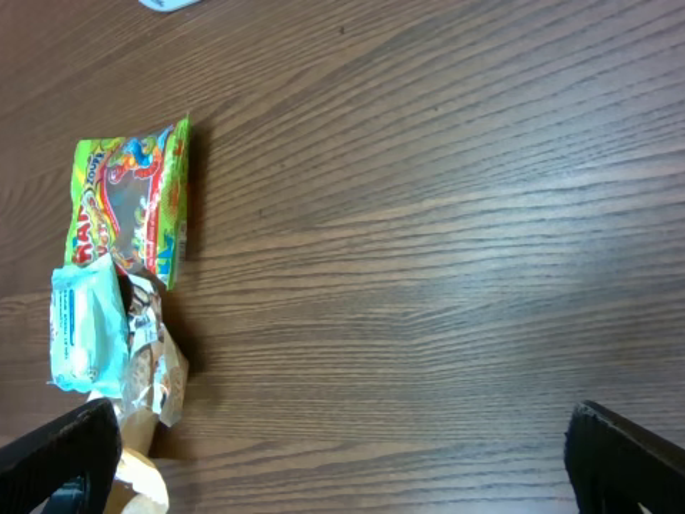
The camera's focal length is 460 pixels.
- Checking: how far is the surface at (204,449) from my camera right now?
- It's roughly 16.0 inches from the lens.
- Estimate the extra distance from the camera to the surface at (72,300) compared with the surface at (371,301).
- The surface at (72,300) sits 2.9 inches further back.
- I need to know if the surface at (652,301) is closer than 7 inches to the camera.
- nope
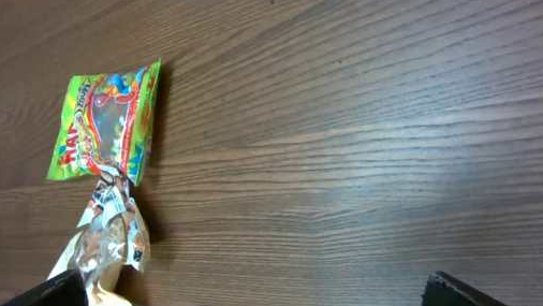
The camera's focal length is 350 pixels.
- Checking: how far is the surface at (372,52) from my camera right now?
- It's roughly 12.1 inches from the lens.
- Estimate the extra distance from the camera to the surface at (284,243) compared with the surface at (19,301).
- The surface at (284,243) sits 10.4 inches further back.
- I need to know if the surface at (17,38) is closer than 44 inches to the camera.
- yep
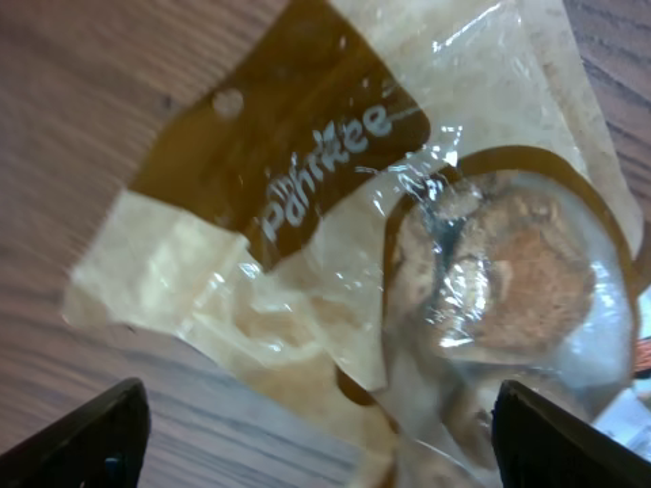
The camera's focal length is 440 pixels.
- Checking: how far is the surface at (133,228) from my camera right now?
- It's roughly 4.8 inches from the lens.
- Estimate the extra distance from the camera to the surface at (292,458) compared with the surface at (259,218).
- The surface at (292,458) sits 2.1 inches further back.
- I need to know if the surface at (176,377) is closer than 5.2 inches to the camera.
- nope
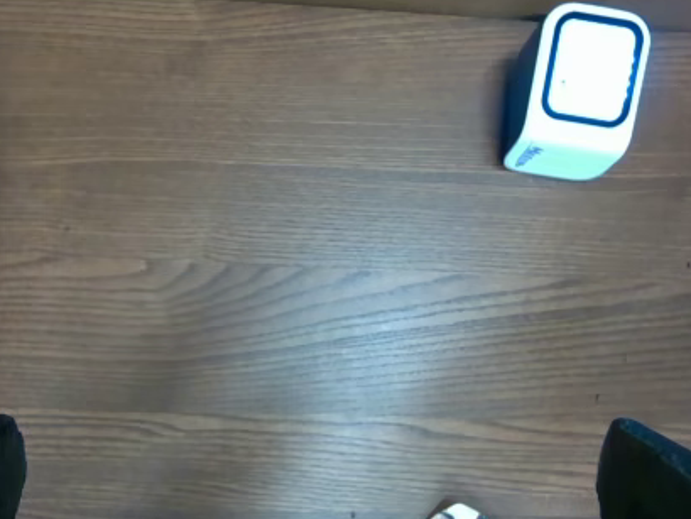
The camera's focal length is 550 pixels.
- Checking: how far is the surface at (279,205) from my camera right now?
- It's roughly 18.7 inches from the lens.
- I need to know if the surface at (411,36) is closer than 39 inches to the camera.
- yep
